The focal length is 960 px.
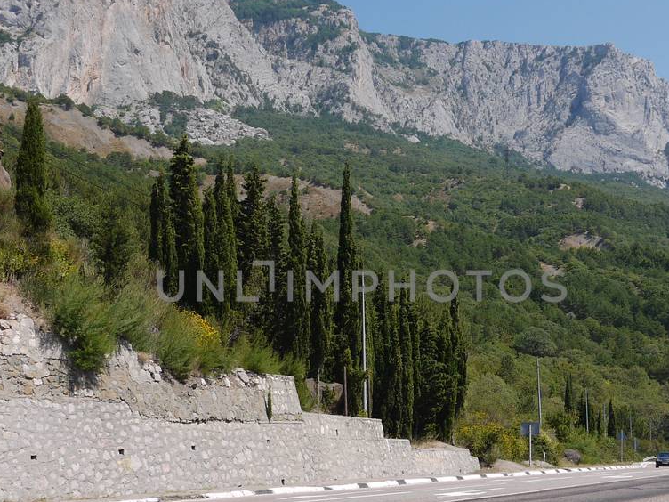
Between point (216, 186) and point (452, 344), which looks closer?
point (216, 186)

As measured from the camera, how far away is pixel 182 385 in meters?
26.1

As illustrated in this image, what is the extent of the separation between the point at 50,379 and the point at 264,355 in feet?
34.8

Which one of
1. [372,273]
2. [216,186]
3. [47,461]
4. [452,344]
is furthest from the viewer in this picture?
[452,344]

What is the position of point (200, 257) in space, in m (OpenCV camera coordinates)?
(-5.21, 0.28, 37.78)

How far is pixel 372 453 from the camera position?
1548 inches

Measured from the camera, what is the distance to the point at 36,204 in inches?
1142

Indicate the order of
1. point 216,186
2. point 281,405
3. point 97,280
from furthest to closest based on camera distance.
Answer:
point 216,186
point 281,405
point 97,280

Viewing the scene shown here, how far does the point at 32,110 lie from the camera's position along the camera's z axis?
31.7 meters

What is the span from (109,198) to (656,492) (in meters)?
41.6

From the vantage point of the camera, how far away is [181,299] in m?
37.7

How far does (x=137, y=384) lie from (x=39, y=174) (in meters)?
8.78

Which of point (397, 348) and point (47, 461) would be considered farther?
point (397, 348)

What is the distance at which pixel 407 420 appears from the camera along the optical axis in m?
52.9

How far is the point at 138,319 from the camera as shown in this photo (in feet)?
80.7

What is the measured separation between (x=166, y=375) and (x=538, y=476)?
29.4 meters

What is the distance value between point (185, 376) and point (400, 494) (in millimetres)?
6739

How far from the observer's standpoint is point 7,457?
2002 centimetres

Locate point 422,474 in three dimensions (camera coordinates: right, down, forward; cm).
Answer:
(423, 1080, 4608)

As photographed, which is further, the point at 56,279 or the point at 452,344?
the point at 452,344

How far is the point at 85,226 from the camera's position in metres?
49.2

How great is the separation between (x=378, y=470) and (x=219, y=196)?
1316 cm

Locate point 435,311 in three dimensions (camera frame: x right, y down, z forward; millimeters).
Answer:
(7593, 4600, 72096)
